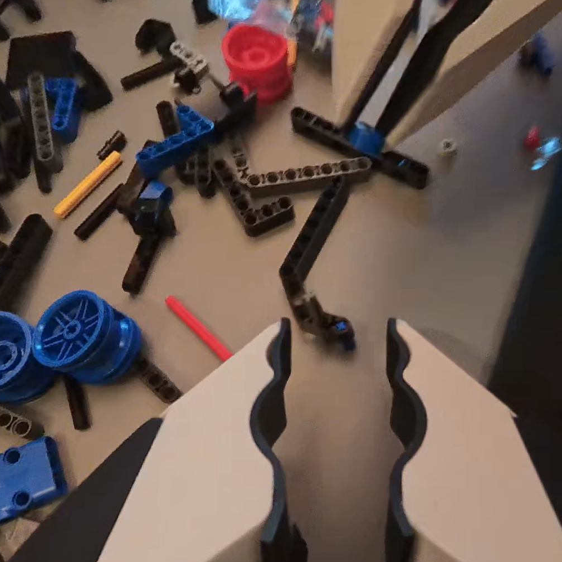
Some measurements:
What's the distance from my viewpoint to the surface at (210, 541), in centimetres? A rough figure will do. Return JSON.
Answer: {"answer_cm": 6}
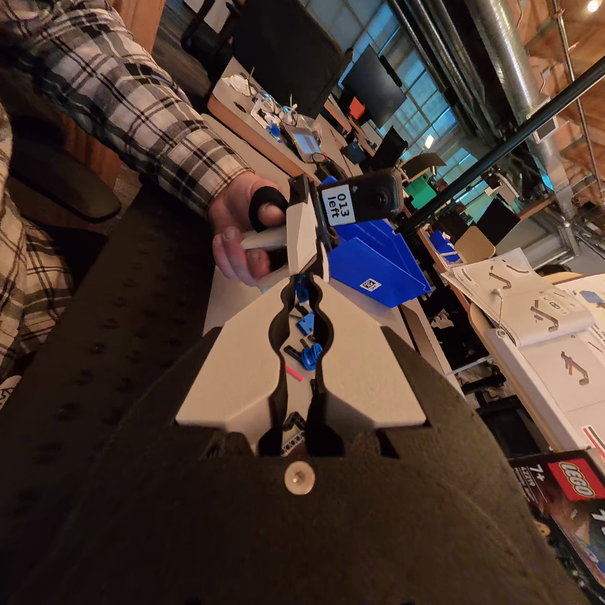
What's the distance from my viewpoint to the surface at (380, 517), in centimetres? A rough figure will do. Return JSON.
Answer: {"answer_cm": 4}
